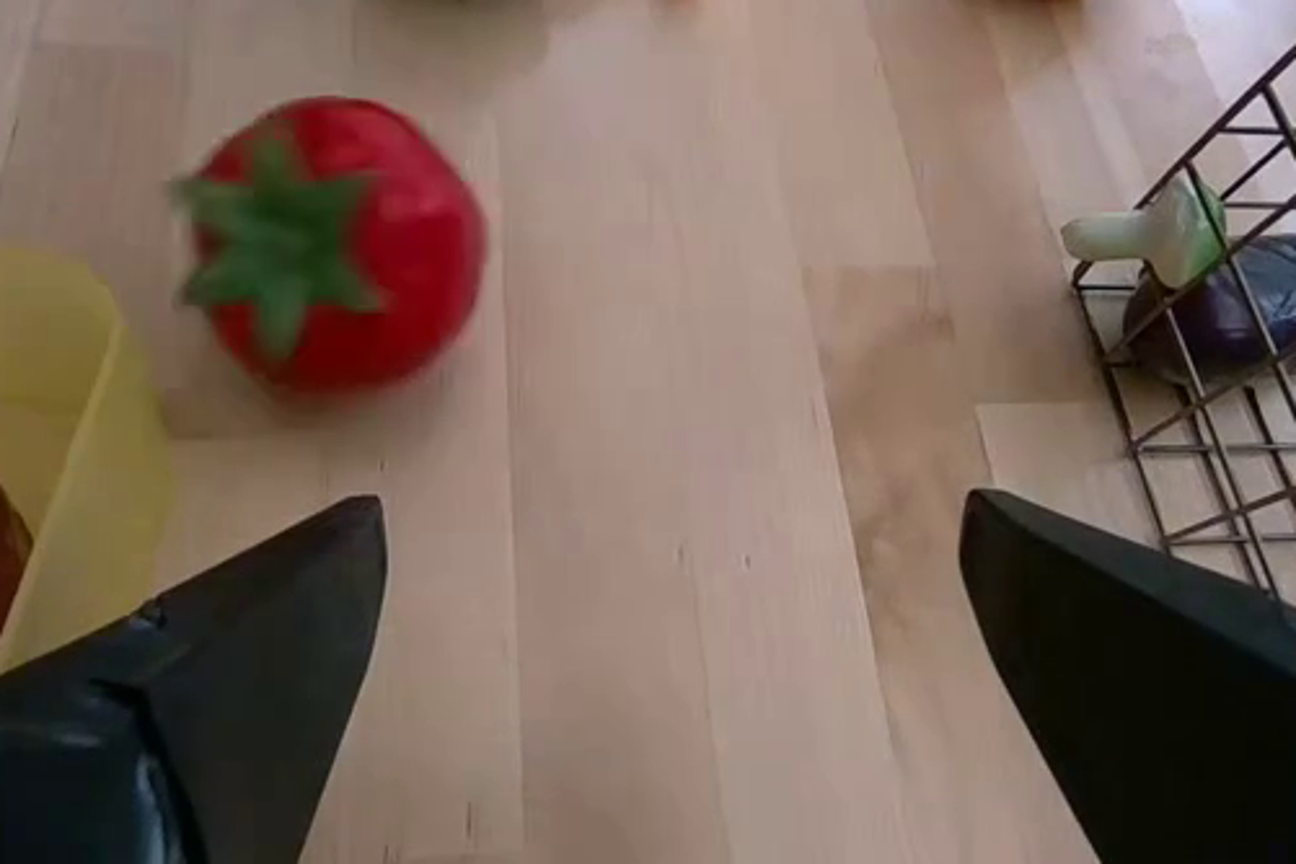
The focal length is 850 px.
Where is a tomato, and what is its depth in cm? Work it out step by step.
Location: (340, 228)
Endpoints: (233, 135), (429, 358)
Apparent span = sqrt((429 - 233)^2 + (358 - 135)^2) = 297 px
Physical span: about 6.6 cm
Distance from the camera = focal length * physical span / apparent span = 850 * 6.6 / 297 = 18.9 cm
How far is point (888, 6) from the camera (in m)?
0.323
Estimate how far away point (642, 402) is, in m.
0.246
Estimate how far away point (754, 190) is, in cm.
28.0
